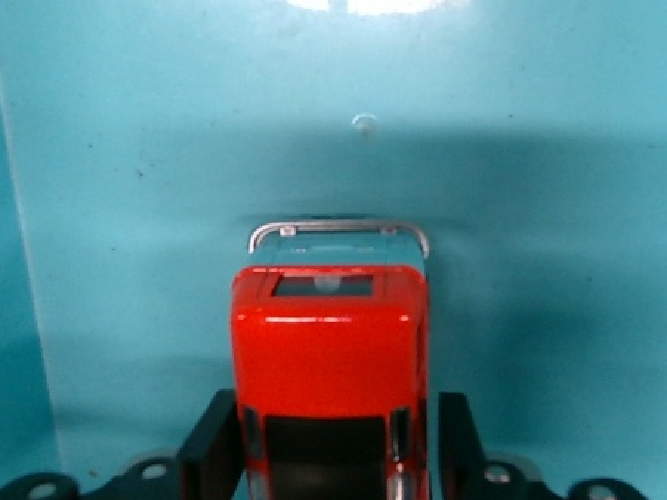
Prompt: Where in the image can you see the bus?
Response: (329, 355)

Prompt: If you measured straight from the spot at (17, 99) to the box floor @ (349, 82) with a ruler, what would you get? No need to be exact.
Response: 99 mm

Prompt: Could you check if the spot at (123, 179) is closer to the camera than 94 mm?
Response: no

